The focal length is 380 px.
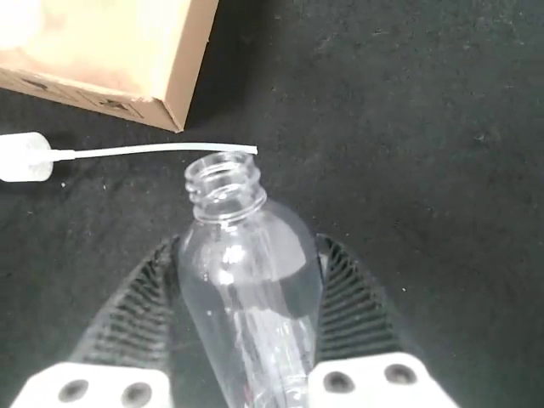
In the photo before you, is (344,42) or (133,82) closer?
(133,82)

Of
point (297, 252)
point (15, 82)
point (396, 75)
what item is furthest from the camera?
point (396, 75)

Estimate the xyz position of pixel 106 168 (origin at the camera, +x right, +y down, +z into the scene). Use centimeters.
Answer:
(-8.2, -1.6, 19.7)

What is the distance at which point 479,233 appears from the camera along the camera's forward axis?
0.196m

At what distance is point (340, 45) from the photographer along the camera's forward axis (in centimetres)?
20.3

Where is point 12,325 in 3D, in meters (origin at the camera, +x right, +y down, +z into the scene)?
(-0.127, 0.062, 0.192)

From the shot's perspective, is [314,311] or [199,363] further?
[199,363]

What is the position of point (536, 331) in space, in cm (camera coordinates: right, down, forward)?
(13.5, 6.6, 19.3)

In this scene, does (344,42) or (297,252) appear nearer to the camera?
(297,252)

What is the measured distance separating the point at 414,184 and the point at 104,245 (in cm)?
16.0

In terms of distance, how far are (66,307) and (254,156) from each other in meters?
0.120

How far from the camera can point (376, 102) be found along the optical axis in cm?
20.1

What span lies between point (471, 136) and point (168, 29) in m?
0.155

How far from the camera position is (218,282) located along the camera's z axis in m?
0.109

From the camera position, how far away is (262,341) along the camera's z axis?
114 millimetres

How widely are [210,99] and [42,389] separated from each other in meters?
0.155

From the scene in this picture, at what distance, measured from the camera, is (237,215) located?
107mm

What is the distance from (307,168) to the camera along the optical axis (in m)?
0.198

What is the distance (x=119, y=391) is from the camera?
0.073 metres

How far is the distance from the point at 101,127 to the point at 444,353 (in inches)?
8.14

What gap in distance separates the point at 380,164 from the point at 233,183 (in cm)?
11.7

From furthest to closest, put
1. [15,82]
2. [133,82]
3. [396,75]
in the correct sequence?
[396,75], [15,82], [133,82]

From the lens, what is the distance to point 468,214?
19.7 centimetres
